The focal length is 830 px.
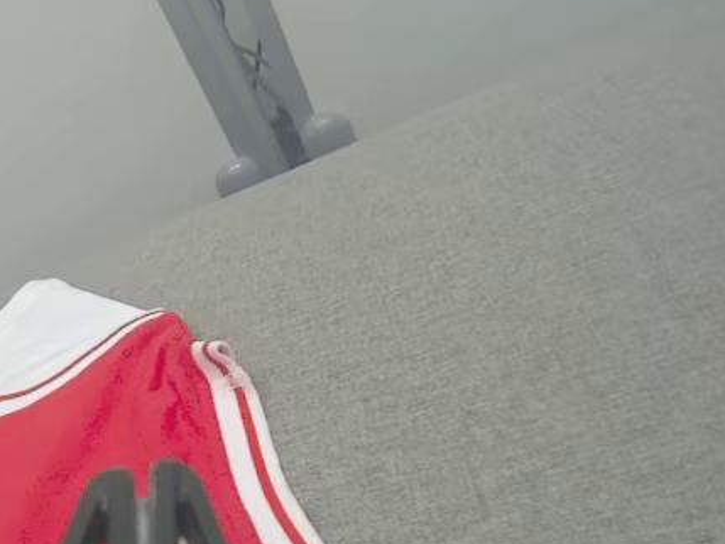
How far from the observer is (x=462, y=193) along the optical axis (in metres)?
0.34

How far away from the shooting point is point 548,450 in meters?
0.23

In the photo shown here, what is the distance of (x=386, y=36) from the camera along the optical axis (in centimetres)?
67.4

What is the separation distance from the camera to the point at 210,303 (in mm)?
340

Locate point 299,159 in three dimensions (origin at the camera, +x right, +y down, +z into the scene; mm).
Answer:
(-54, -91, 718)

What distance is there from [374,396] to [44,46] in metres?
0.47

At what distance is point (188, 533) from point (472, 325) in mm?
200

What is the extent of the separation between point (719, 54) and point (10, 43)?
47.1cm

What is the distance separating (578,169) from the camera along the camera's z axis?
328 millimetres

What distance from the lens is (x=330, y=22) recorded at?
663mm

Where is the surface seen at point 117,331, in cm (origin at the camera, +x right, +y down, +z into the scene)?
(-10.0, 2.3, 33.5)

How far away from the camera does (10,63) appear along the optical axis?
62.1 centimetres

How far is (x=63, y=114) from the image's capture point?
2.136 ft

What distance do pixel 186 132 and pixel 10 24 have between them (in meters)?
0.16

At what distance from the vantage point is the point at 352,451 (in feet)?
0.83

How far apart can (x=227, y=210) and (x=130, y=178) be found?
31.1 cm

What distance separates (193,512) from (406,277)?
225mm

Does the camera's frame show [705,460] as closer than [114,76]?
Yes

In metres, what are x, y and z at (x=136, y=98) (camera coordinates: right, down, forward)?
(-0.175, -0.136, 0.656)
